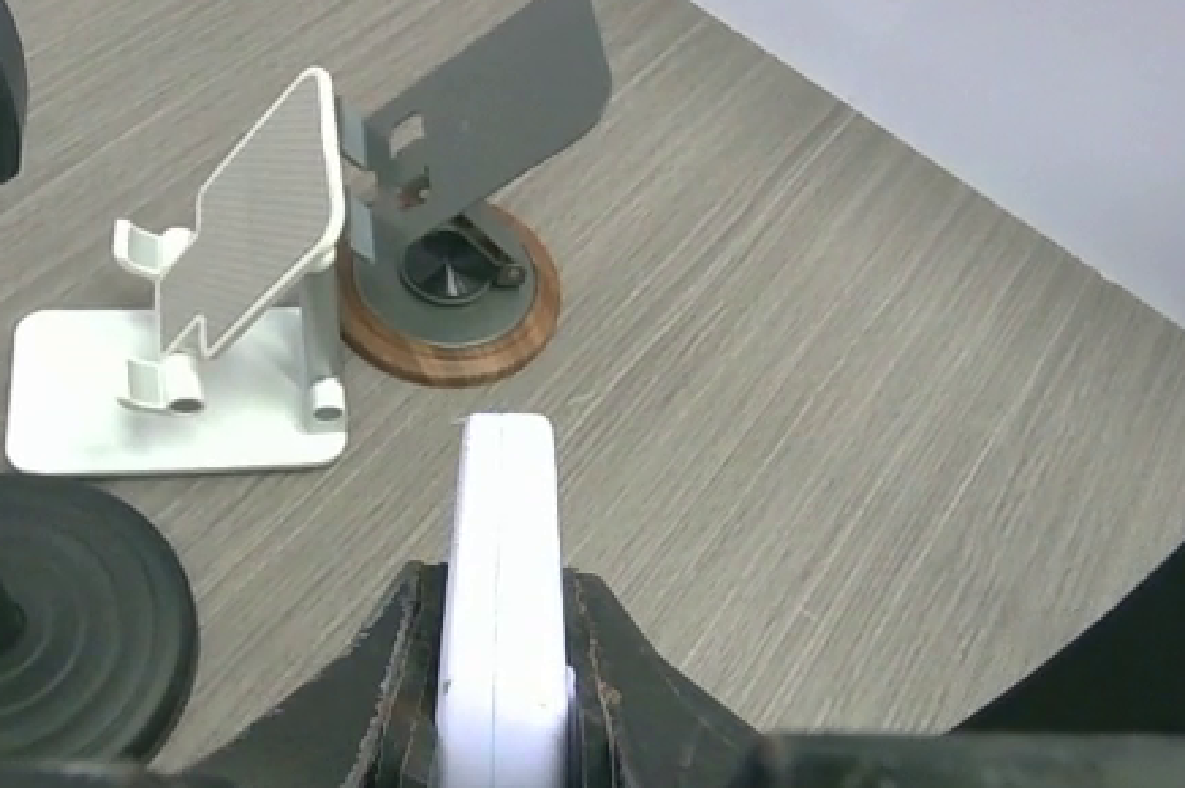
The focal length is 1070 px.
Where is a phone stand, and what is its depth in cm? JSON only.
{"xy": [455, 283], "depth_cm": 40.6}
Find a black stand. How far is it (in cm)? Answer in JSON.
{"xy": [1, 615], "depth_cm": 28.9}
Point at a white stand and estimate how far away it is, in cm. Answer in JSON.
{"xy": [267, 357], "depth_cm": 37.6}
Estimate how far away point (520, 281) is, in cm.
40.7
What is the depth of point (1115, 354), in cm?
47.9
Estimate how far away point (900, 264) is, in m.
0.479
